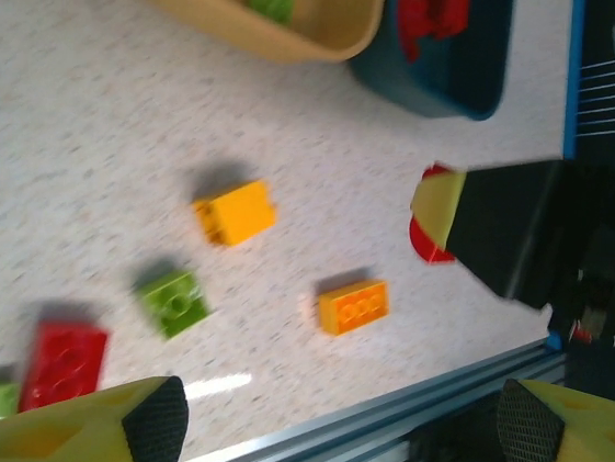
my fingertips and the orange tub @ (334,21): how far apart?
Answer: 29.2 centimetres
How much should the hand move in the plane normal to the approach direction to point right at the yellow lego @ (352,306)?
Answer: 0.8 centimetres to the right / 13.2 centimetres down
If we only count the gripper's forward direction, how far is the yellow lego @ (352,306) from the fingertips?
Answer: 22.1 centimetres
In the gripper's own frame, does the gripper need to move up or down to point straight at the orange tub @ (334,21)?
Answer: up
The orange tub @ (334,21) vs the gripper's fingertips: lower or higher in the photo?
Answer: higher
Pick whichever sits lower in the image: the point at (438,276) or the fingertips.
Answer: the fingertips
